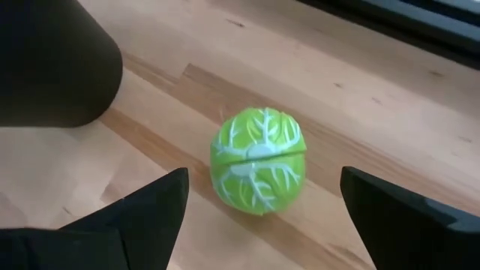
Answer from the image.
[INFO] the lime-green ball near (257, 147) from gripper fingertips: 14mm
